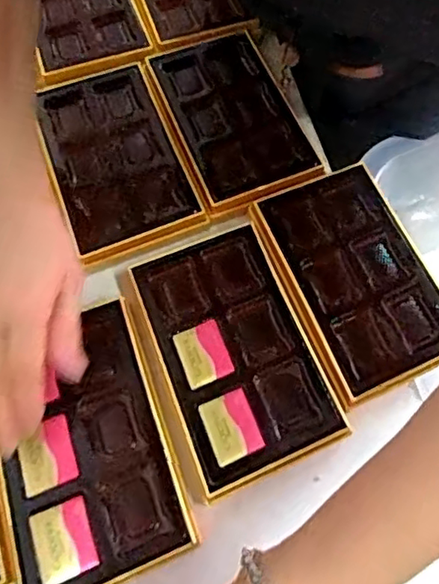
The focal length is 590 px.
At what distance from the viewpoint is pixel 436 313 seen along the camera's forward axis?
1.438ft

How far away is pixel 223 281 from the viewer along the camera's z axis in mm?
446

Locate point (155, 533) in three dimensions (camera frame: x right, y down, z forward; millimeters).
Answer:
(-36, 139, 396)

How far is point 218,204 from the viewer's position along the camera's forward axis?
462 mm

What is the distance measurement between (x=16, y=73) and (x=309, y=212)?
0.781 feet

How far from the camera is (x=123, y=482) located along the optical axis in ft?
1.332

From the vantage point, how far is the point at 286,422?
412 millimetres

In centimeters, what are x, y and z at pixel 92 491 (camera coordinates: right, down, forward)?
(-7.6, 11.6, 40.3)

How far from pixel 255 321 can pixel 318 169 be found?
0.460 ft

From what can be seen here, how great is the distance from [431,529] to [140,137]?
352 mm

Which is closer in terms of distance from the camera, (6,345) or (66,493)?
(6,345)

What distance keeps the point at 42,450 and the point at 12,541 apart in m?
0.049

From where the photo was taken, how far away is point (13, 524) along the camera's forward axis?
39.2cm

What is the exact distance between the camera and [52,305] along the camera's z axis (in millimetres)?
357

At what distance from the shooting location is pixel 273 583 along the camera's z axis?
31.0 cm

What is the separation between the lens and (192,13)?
0.530m

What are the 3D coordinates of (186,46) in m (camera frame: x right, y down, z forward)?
(-0.030, -0.232, 0.518)

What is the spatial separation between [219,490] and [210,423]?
3.9cm
